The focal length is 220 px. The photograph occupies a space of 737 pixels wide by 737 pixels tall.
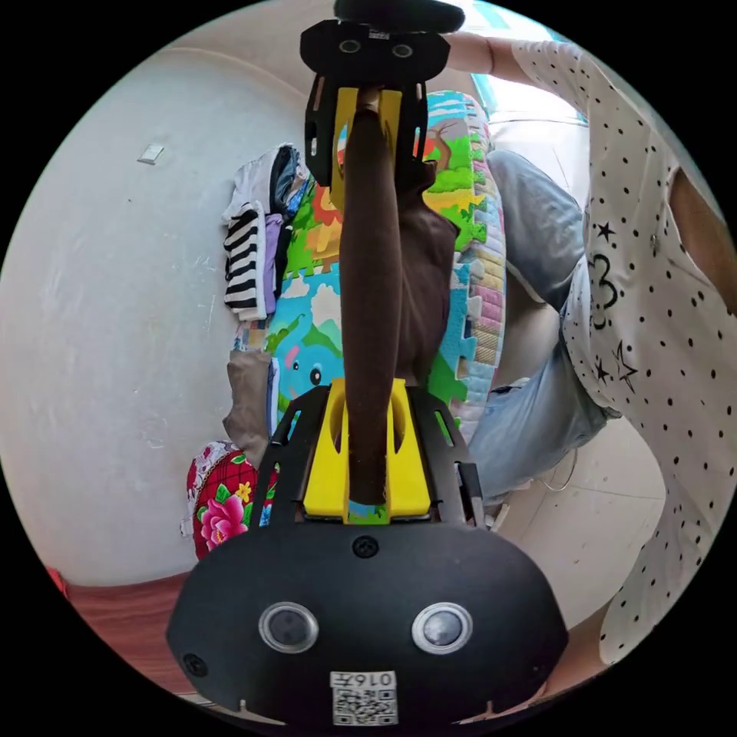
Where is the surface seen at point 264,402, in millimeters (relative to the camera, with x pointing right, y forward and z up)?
(-445, 833, -114)

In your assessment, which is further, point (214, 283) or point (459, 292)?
point (214, 283)

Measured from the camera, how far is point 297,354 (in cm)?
79.8

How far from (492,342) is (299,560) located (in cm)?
54.9

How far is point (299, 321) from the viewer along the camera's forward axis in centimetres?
80.0

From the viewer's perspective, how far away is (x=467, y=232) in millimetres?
428

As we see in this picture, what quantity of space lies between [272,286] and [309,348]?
391 millimetres

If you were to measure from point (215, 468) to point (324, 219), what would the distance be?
1.233 meters

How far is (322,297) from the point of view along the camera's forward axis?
726 mm

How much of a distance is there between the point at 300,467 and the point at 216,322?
132.9cm

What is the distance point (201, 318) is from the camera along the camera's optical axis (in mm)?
950

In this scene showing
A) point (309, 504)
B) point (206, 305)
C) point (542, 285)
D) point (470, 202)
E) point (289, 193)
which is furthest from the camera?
point (206, 305)

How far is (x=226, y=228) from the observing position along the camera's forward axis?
3.013 ft

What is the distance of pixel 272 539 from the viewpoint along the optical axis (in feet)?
0.146

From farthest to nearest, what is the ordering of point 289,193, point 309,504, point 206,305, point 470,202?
point 206,305 → point 289,193 → point 470,202 → point 309,504

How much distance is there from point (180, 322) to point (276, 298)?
0.581m

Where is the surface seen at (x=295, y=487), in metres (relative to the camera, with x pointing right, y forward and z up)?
(-0.026, 0.064, -0.038)

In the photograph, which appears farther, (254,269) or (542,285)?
(254,269)

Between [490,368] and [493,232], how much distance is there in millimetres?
352

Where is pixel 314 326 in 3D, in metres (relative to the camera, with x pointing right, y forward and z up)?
(-0.204, 0.748, 0.175)

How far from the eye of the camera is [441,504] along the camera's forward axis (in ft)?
0.197

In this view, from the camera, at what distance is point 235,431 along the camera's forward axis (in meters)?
0.987

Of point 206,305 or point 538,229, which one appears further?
point 206,305
